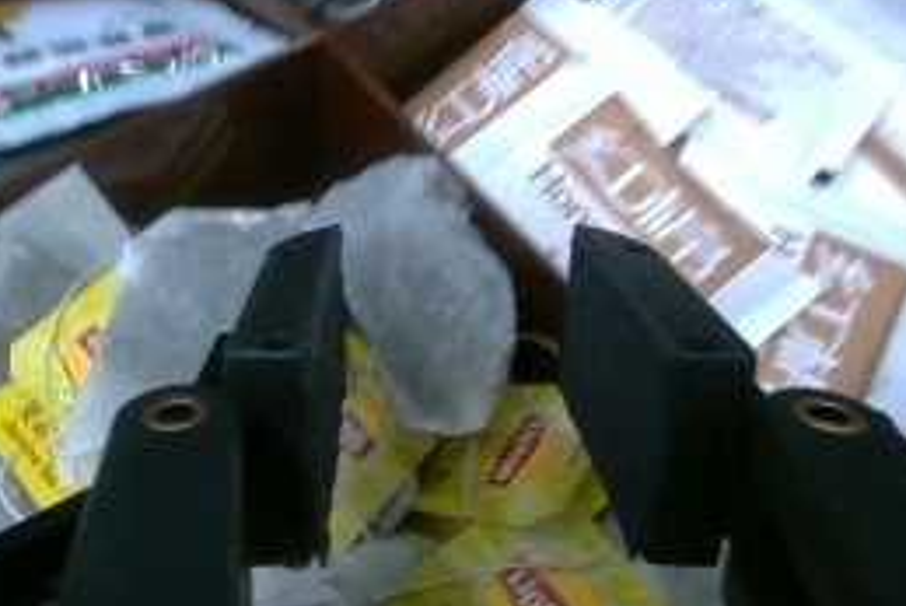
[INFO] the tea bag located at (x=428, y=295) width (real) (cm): 2.3
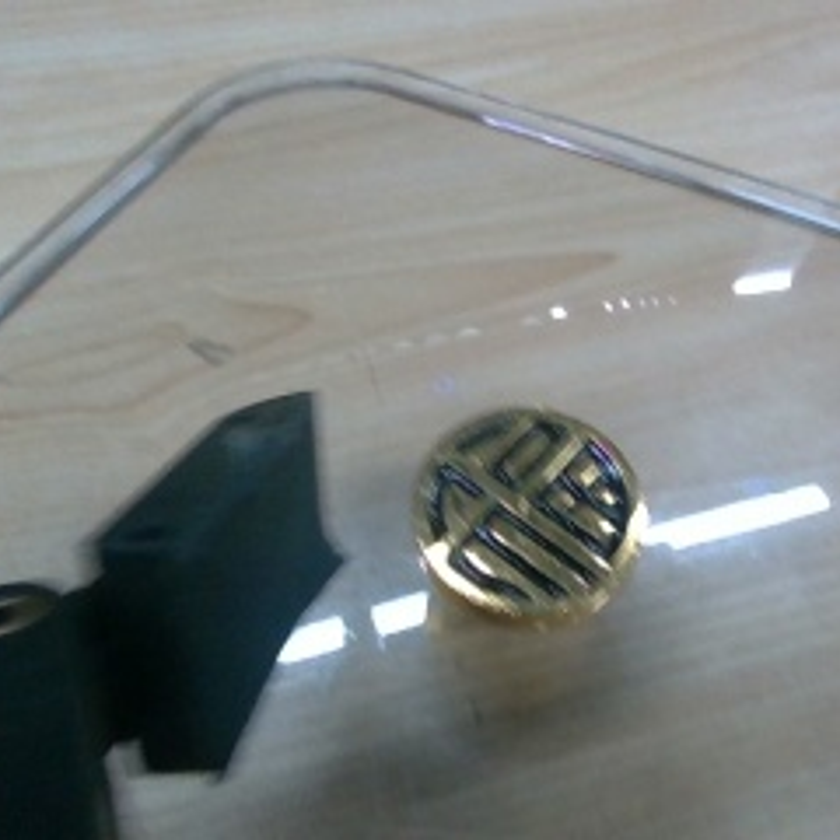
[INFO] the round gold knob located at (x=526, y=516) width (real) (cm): 3.1
